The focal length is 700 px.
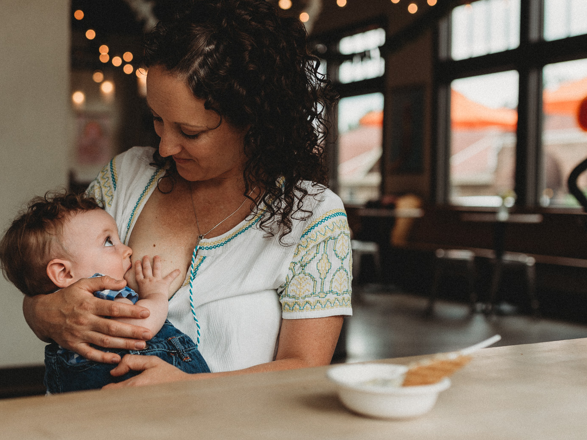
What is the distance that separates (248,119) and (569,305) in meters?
6.60

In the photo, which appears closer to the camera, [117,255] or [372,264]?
[117,255]

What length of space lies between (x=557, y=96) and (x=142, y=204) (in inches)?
287

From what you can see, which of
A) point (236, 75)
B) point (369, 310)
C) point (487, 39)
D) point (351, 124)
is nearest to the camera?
point (236, 75)

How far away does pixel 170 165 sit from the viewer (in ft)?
5.41

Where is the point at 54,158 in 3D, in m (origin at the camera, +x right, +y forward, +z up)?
(-1.43, 4.11, 0.37)

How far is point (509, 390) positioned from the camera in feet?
3.44

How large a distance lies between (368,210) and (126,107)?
839 cm

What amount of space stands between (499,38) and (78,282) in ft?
26.4

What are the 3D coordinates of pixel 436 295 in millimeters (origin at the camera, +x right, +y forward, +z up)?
(1624, 8233, -865)

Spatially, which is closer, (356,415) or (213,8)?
(356,415)

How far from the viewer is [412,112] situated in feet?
31.6

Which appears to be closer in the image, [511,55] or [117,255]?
[117,255]

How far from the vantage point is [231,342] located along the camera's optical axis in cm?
145

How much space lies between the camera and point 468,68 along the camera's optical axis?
8.85 metres

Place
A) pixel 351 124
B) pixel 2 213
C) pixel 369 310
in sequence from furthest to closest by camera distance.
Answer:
pixel 351 124 → pixel 369 310 → pixel 2 213

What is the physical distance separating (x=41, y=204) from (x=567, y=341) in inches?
44.1

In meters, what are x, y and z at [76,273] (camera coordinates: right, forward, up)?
(-0.46, 1.49, -0.11)

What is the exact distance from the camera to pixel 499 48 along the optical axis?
8.53 metres

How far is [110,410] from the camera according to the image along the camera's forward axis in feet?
2.86

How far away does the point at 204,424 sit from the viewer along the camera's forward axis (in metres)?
0.84

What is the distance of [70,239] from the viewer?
147cm

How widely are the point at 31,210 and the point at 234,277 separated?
0.49 meters
